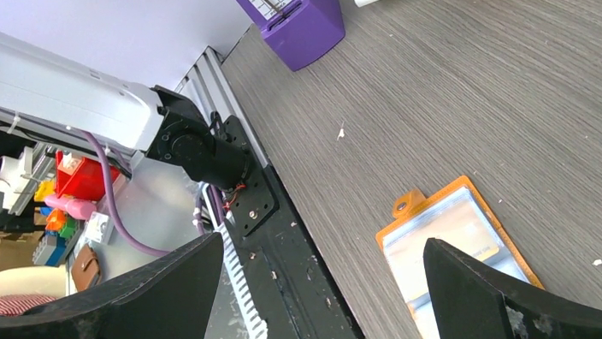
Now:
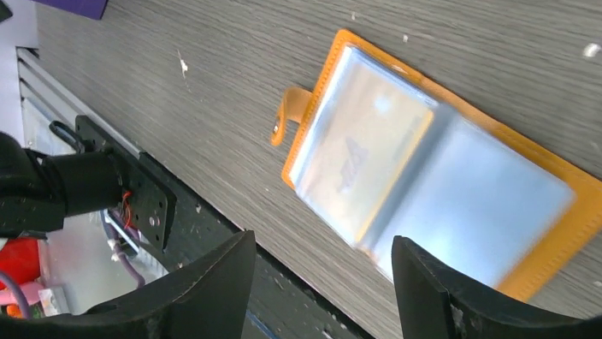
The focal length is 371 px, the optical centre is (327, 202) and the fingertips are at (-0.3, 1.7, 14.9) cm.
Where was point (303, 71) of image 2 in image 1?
[426, 183]
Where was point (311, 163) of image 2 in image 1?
[404, 239]
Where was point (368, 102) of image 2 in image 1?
[461, 223]
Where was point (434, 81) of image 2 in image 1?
[506, 232]
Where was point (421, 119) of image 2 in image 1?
[490, 249]
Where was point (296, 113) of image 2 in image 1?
[411, 204]
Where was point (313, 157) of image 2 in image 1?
[407, 236]
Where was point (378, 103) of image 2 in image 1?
[468, 227]
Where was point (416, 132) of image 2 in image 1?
[484, 254]
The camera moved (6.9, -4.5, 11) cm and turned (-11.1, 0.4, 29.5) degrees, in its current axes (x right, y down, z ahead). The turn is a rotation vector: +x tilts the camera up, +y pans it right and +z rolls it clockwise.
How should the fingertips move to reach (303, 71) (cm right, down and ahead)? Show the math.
In image 1: (426, 183)
Lens distortion: small
With the camera's turn undone = (426, 183) rotated by (11.1, -0.4, -29.5) degrees = (386, 64)
Shift in x = 386 - 303 = 83 px
Pixels from centre = 386 - 327 = 59 px
Depth = (focal length · move right - pixels from centre · move ahead) / shift = (371 · 6.9 - 59 · 11) / 83 = (2559.9 - 649) / 83 = 1910.9 / 83 = 23.0 cm
Right of the camera = (x - centre x) · depth / focal length = (303 - 327) · 23.0 / 371 = -1.5 cm
Down from the camera = (y - centre y) · depth / focal length = (71 - 202) · 23.0 / 371 = -8.1 cm
From the fingertips = (right, down, depth) - fingertips = (-1.5, -8.1, 23.0) - (-0.3, 1.7, 14.9) = (-1.2, -9.8, 8.1) cm
Between the fingers? no
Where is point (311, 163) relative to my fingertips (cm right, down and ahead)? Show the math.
In image 1: (404, 239)
Lens distortion: small
With the camera's turn undone = (404, 239) rotated by (11.1, -0.4, -29.5) degrees = (392, 128)
Shift in x = 392 - 311 = 81 px
Pixels from centre = 392 - 327 = 65 px
Depth = (focal length · move right - pixels from centre · move ahead) / shift = (371 · 6.9 - 65 · 11) / 81 = (2559.9 - 715) / 81 = 1844.9 / 81 = 22.8 cm
Right of the camera = (x - centre x) · depth / focal length = (311 - 327) · 22.8 / 371 = -1.0 cm
Down from the camera = (y - centre y) · depth / focal length = (163 - 202) · 22.8 / 371 = -2.4 cm
From the fingertips = (right, down, depth) - fingertips = (-1.0, -2.4, 22.8) - (-0.3, 1.7, 14.9) = (-0.7, -4.1, 7.9) cm
Between the fingers? no
